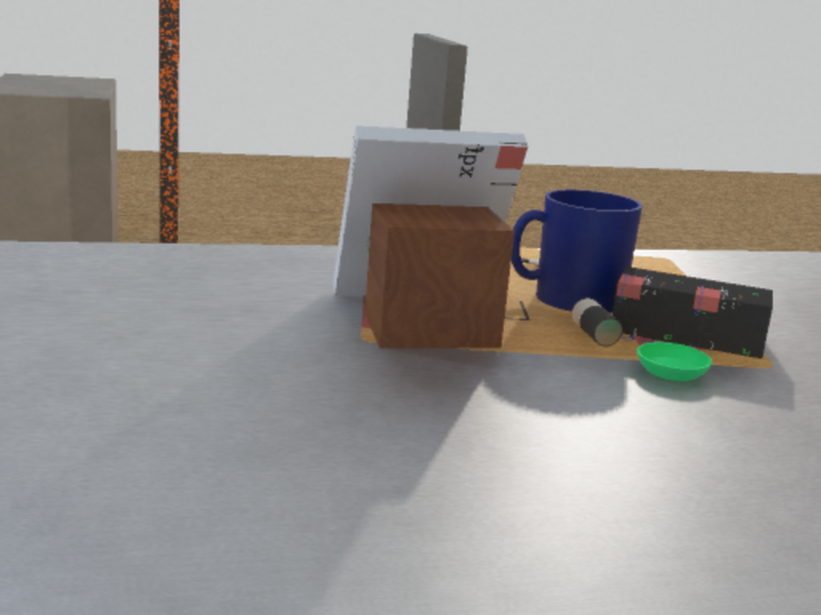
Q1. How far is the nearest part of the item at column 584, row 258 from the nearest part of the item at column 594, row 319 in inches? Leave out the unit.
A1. 1.3

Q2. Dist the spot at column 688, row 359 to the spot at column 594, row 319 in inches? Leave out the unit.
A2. 3.3

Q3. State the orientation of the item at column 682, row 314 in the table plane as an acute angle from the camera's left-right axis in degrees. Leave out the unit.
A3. 19

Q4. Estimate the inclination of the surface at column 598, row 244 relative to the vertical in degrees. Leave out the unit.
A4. 1

